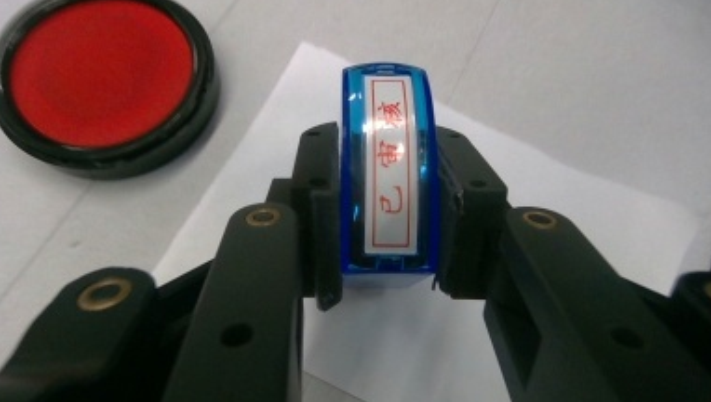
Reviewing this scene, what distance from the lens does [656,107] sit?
16.1 cm

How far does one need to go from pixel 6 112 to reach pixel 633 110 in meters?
0.220

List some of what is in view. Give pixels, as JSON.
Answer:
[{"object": "stamp", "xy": [389, 166]}]

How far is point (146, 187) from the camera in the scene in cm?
13.1

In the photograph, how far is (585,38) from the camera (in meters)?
0.167

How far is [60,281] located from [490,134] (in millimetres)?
150

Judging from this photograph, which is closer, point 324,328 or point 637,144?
point 324,328

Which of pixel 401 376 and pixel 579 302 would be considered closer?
pixel 579 302

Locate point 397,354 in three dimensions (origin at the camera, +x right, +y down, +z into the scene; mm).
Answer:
(13, 47, 123)

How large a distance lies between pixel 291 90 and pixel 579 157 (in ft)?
0.359

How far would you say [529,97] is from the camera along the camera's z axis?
0.511 ft

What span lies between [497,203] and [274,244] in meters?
0.043

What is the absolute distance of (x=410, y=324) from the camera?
12.6 cm

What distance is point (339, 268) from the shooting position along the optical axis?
3.43 inches

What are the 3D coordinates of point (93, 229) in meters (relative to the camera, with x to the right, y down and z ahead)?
(-0.082, 0.009, 0.126)

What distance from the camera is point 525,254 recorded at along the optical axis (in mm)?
66

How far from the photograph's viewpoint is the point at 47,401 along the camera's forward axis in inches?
1.59

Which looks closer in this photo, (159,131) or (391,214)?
(391,214)
